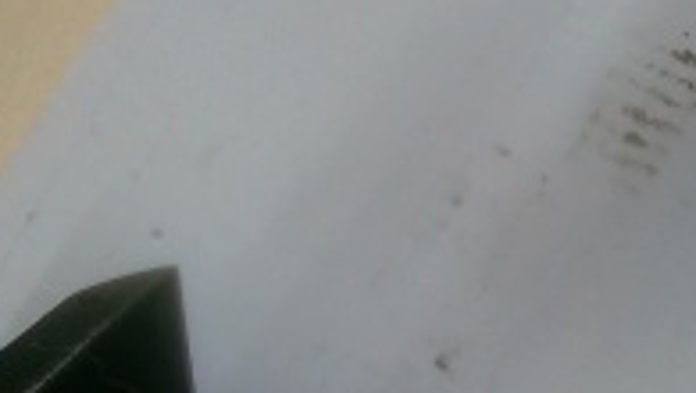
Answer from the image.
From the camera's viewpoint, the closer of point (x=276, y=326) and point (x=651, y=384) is point (x=651, y=384).
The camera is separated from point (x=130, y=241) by 402 mm.
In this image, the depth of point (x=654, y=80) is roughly 351 mm.
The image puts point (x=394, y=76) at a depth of 383 mm.
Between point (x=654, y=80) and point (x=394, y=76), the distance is 123 mm.
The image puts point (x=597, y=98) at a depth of 356 mm.
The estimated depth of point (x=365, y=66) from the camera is 388 mm.
